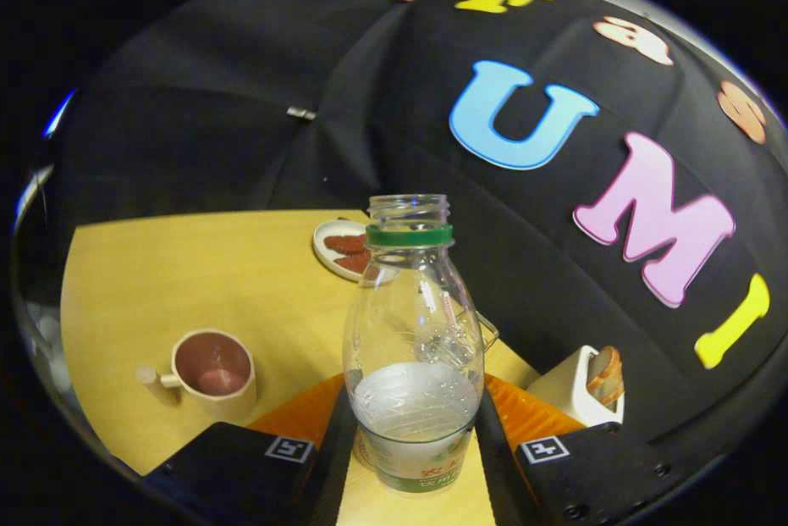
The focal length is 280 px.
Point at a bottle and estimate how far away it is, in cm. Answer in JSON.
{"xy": [411, 338], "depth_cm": 9.4}
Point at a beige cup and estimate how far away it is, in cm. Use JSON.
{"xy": [212, 365], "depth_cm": 23.0}
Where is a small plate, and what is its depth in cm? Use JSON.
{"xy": [336, 228], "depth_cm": 69.7}
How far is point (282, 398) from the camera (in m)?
0.28
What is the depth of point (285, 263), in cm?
53.3
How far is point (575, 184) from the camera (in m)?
0.50
